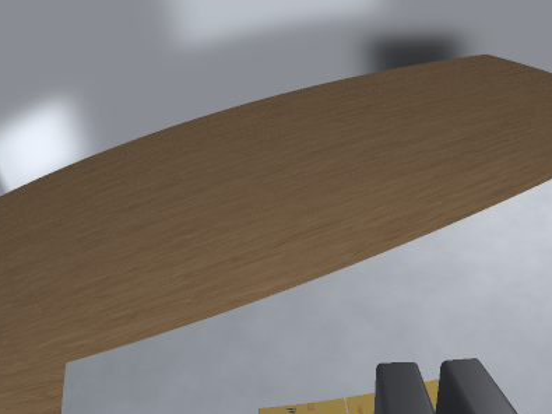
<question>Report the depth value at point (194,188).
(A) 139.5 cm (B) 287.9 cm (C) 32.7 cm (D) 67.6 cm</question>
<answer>(B) 287.9 cm</answer>
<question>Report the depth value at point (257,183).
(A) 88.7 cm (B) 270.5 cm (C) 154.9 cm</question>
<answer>(B) 270.5 cm</answer>
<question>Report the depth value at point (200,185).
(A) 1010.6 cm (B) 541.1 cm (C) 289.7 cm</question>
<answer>(C) 289.7 cm</answer>
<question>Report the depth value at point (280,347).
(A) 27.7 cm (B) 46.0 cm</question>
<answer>(B) 46.0 cm</answer>
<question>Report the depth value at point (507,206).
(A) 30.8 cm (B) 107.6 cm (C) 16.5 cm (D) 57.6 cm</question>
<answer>(D) 57.6 cm</answer>
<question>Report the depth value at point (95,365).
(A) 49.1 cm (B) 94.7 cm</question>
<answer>(A) 49.1 cm</answer>
